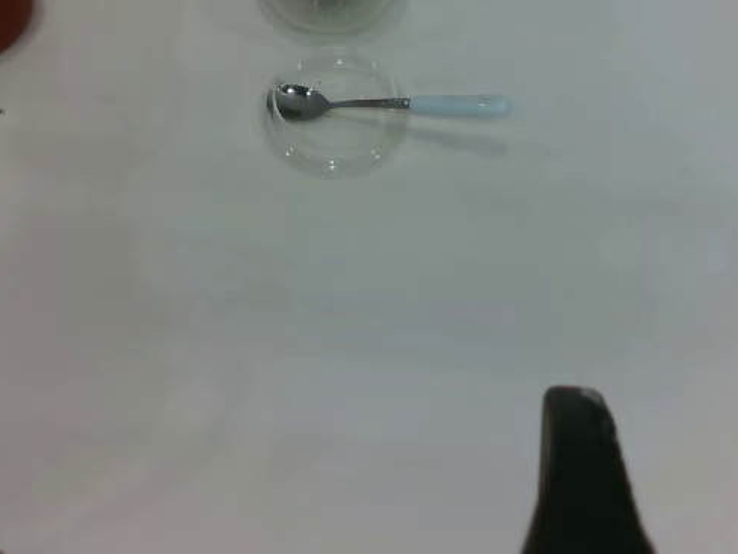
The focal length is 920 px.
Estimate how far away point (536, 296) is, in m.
0.51
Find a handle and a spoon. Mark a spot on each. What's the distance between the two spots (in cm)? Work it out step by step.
Handle: at (464, 107), depth ≈ 56.3 cm
Spoon: at (299, 101), depth ≈ 55.3 cm
Difference across the image ≈ 10.0 cm
Depth difference = 56.3 - 55.3 = 1.0 cm
Total distance = √(difference across the image² + depth difference²) = √(10.0² + 1.0²) = 10.0 cm
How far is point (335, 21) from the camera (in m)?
0.59
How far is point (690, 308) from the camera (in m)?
0.51
